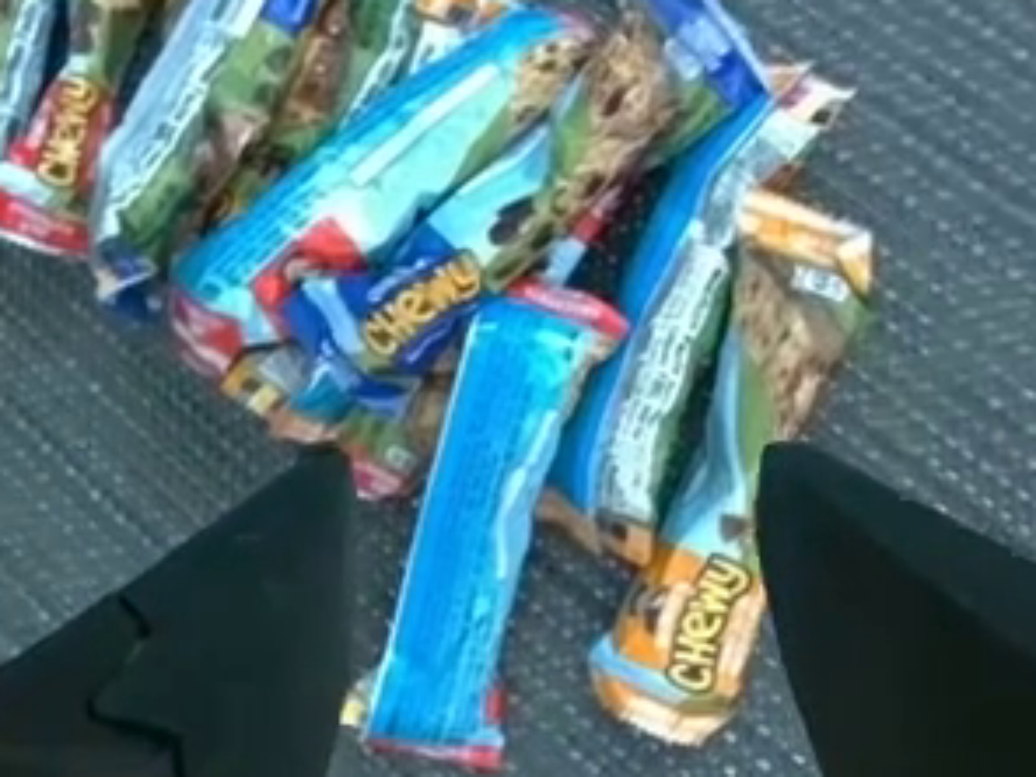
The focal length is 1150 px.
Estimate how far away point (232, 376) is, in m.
0.296
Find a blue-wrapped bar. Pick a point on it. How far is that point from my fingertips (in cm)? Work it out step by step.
Where the fingertips would meet: pixel (578, 509), depth ≈ 10.9 cm
Blue-wrapped bar: pixel (474, 530), depth ≈ 27.3 cm
Forward = object depth − fingertip depth = 27.3 − 10.9 = 16.4 cm
Right of the fingertips ≈ -0.9 cm
Down from the fingertips ≈ 3.3 cm
Distance = √(forward² + right² + down²) = √(16.4² + (-0.9)² + 3.3²) = 16.8 cm
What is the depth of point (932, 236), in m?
0.294
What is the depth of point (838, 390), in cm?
29.3
